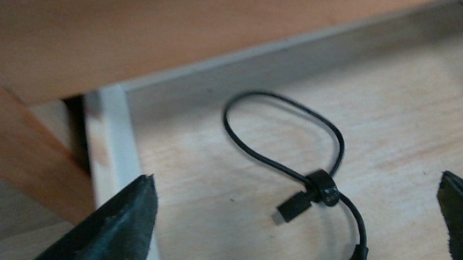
Input: The drawer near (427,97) right of the gripper?
Output: Yes
Input: how far ahead along the gripper direction is the drawer
Use inches. Reply in plain English.
Output: In the pointing direction, the distance still to close between the jaws and the drawer is 7.4 inches.
